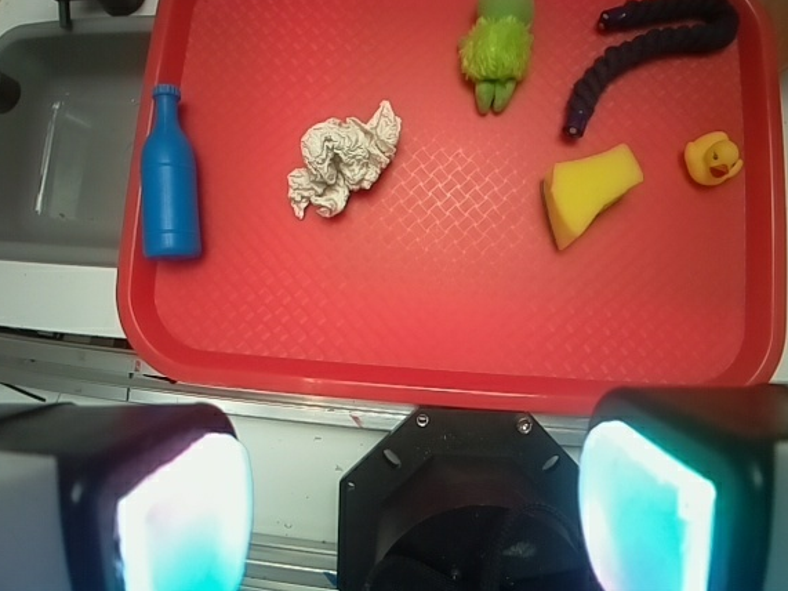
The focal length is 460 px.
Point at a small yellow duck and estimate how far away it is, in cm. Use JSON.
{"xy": [712, 160], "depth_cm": 26.7}
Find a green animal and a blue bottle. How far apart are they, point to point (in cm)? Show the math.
Green animal: pixel (497, 46), depth ≈ 27.1 cm
Blue bottle: pixel (170, 189), depth ≈ 27.3 cm
Gap in the image plane ≈ 21.7 cm
Depth gap = 27.3 − 27.1 = 0.2 cm
Distance = √(gap in the image plane² + depth gap²) = √(21.7² + 0.2²) = 21.7 cm
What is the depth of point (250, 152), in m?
0.300
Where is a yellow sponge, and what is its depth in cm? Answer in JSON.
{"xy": [588, 192], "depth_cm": 26.2}
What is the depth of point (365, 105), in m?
0.299
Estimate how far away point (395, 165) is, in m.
0.295
